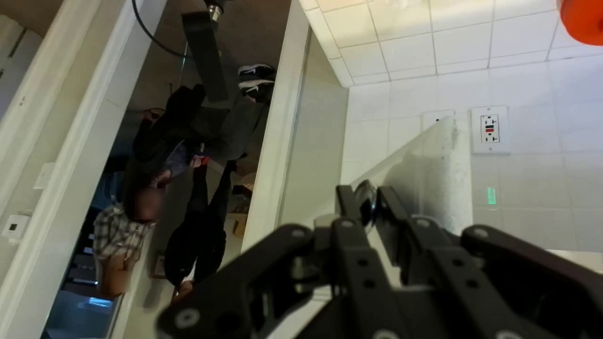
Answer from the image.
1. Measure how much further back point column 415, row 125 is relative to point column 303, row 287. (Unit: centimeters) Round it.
72cm
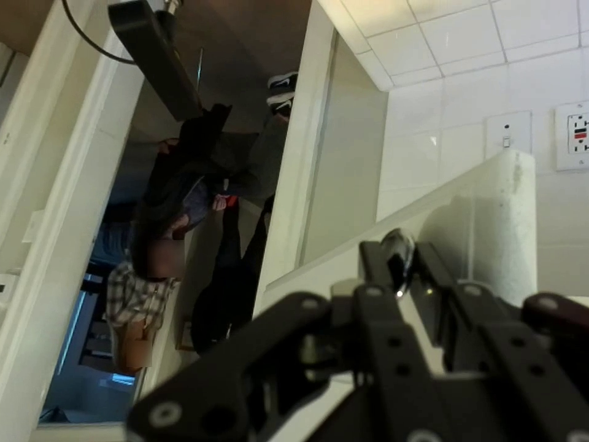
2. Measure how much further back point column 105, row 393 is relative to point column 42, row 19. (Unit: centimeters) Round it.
208cm
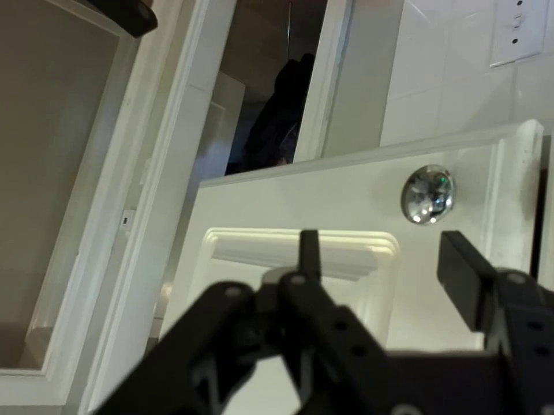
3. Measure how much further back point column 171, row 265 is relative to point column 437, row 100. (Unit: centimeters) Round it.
102cm
